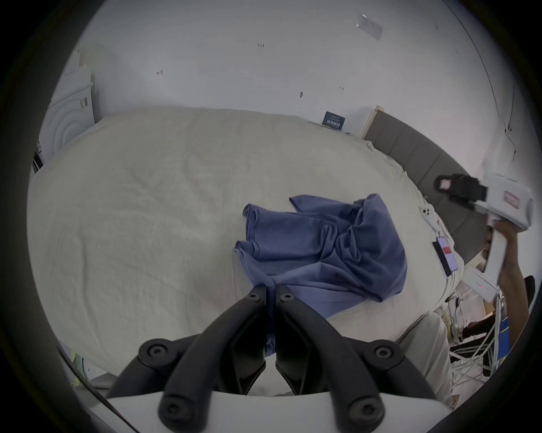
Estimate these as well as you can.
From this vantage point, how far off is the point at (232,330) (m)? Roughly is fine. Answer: around 0.06m
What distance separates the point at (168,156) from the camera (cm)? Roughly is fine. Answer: around 35cm
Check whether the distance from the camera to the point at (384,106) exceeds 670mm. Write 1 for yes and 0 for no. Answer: 1
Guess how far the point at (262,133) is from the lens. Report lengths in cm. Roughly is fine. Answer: around 57cm
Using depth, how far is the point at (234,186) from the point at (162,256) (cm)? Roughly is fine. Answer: around 20cm
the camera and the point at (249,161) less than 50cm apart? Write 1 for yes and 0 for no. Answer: 1
